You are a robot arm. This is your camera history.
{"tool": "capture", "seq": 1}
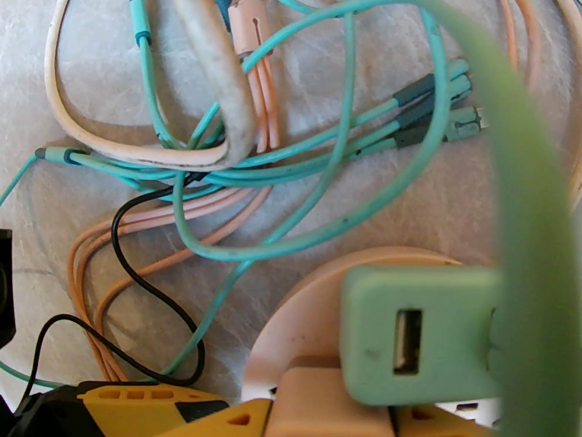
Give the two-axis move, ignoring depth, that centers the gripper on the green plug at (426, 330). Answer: 1.7 centimetres right / 3.7 centimetres up
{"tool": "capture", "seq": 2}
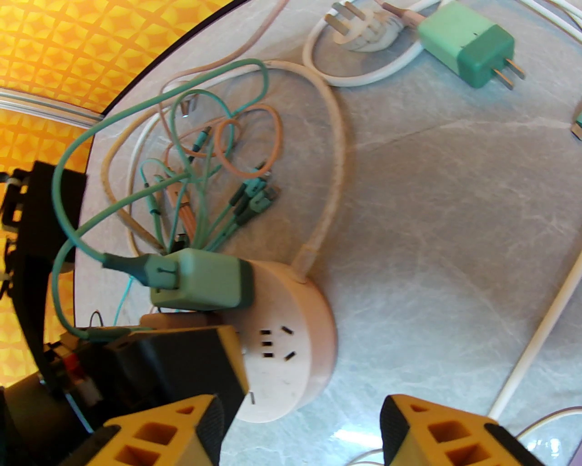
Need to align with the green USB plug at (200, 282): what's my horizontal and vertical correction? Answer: 4.7 centimetres left / 0.6 centimetres up
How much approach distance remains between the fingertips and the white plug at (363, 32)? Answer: Around 12.4 centimetres
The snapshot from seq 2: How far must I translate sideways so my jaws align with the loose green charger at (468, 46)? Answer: 8.8 centimetres right
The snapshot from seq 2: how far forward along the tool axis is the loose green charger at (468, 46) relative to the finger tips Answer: Around 8.4 centimetres
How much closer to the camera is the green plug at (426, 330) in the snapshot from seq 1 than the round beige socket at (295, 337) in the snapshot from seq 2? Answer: 9.0 centimetres
